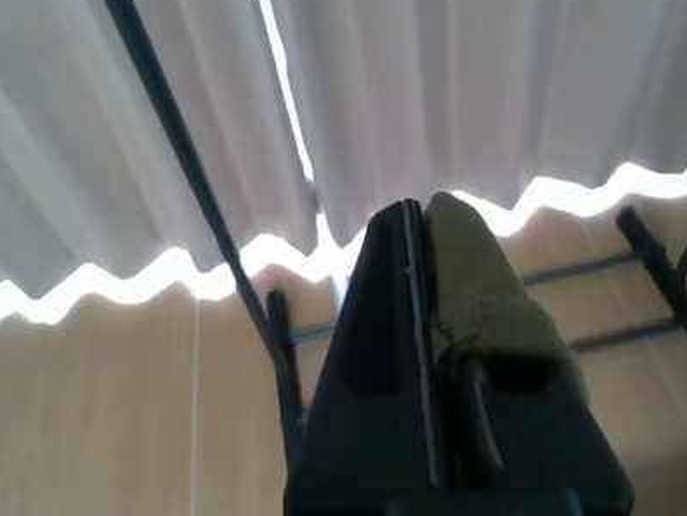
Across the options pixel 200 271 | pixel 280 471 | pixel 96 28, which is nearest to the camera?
pixel 96 28

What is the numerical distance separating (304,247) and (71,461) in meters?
0.552

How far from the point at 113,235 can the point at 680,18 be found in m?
1.052

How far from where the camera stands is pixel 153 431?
1.013 meters

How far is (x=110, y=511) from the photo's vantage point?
0.948 m

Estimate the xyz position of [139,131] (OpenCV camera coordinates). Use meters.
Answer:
(-0.317, -0.200, 0.903)

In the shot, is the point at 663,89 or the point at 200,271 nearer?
the point at 663,89

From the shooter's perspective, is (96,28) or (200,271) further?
(200,271)

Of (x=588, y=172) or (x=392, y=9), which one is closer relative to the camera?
(x=392, y=9)

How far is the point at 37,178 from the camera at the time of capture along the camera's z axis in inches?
38.85

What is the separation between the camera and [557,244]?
110.5 centimetres

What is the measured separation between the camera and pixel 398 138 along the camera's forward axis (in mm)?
976

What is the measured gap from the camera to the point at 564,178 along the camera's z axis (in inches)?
43.73

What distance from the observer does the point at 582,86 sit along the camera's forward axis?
0.938 m

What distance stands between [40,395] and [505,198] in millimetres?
950

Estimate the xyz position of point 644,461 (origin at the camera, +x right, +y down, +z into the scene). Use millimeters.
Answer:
(464, 313, 858)

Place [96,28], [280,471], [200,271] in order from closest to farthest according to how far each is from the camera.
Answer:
[96,28], [280,471], [200,271]

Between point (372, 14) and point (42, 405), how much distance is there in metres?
0.893

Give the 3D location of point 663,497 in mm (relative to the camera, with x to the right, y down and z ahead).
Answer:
(474, 355, 823)

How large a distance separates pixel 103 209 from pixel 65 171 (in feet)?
0.365

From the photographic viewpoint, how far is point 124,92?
0.847 m

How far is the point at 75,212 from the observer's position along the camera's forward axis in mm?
1052

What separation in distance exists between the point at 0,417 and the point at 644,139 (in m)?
1.297
